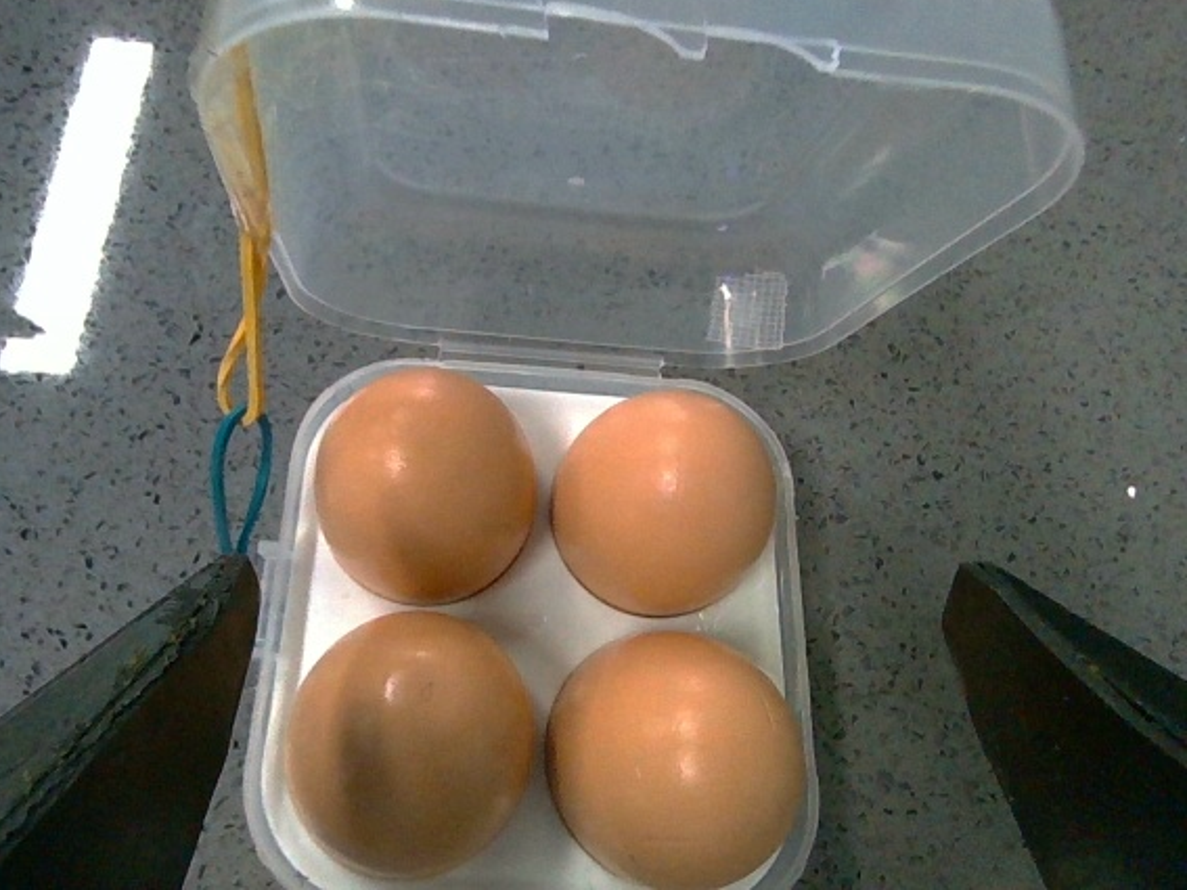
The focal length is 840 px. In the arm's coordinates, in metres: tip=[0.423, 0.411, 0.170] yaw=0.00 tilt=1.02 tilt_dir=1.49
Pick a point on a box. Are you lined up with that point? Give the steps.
Box: at (786, 576)
Going straight down, the gripper lands at: (523, 660)
Gap right in the picture ≈ 0.052 m
Gap up in the picture ≈ 0.019 m
Picture right, in the arm's axes = (cos(yaw), sin(yaw)) = (cos(0.00), sin(0.00)) = (1.000, 0.000)
Picture up, in the arm's axes = (-sin(yaw), cos(yaw)) = (0.000, 1.000)
Move = gap right * picture right + gap up * picture up = 0.052 * (1.000, 0.000) + 0.019 * (0.000, 1.000) = (0.052, 0.019) m
Goal = tip + move = (0.423, 0.411) + (0.052, 0.019) = (0.475, 0.430) m
Distance to move = sqrt(0.052^2 + 0.019^2) = 0.055 m
Lined up (within 0.02 m)? 0.055 >= 0.02, so no
